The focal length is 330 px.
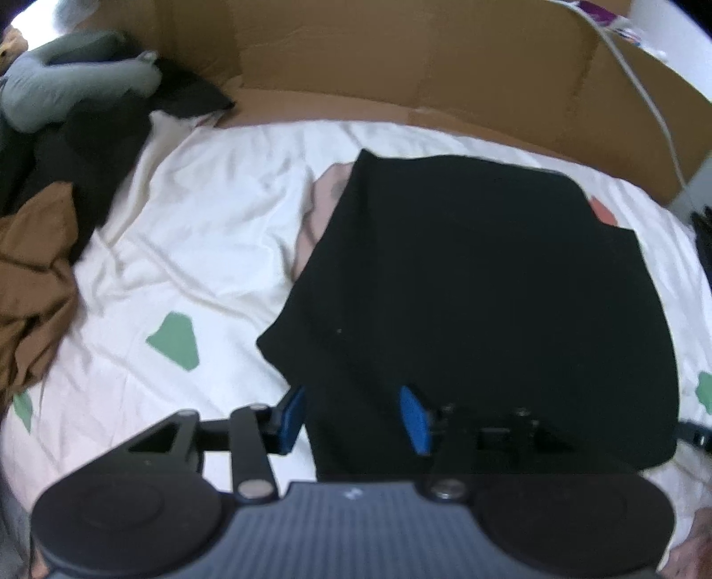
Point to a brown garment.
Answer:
[31,276]

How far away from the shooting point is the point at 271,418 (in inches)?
4.04

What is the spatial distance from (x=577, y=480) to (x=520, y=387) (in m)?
0.165

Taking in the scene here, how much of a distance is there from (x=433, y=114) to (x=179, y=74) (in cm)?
40.1

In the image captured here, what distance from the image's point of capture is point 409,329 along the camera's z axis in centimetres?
21.9

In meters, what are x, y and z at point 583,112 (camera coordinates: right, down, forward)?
(0.315, -0.280, 0.318)

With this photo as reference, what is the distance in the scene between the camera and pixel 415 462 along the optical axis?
7.42 inches

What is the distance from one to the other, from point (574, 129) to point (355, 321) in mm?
433

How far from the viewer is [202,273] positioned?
25.2 cm

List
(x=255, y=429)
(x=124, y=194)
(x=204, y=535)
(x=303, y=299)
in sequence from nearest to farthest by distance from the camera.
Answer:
(x=204, y=535), (x=255, y=429), (x=303, y=299), (x=124, y=194)

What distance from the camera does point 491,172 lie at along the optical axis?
0.253 m

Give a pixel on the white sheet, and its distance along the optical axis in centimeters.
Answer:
(213, 230), 27.0 centimeters

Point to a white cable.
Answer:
(636, 84)

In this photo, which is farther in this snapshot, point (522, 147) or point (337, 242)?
point (522, 147)

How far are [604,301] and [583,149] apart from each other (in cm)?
31.2

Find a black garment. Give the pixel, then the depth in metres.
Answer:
(480, 289), 0.224 metres

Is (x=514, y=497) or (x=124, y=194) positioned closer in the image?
(x=514, y=497)

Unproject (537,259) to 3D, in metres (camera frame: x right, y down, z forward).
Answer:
(0.139, -0.042, 0.228)

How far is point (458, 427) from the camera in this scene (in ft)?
0.273

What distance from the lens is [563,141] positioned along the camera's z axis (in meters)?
0.372

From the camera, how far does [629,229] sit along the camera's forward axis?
0.271 m
